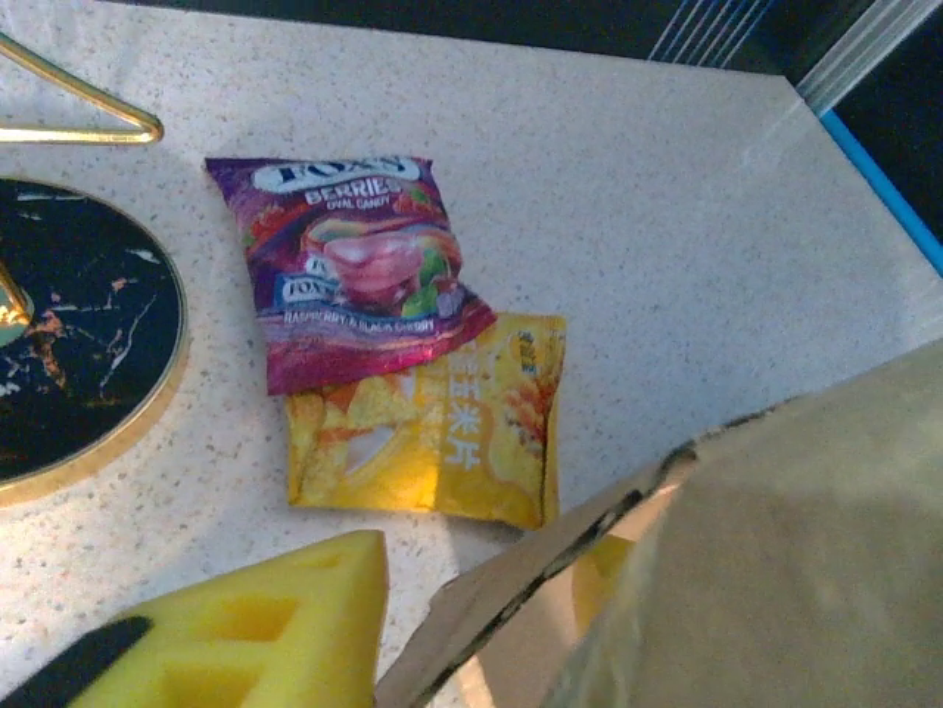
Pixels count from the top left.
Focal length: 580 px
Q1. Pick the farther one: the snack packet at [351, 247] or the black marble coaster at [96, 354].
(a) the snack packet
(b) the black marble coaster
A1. (a)

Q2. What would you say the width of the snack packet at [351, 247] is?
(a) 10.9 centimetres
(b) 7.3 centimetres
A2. (a)

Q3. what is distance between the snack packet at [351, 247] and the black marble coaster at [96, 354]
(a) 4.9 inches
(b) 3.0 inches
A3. (a)

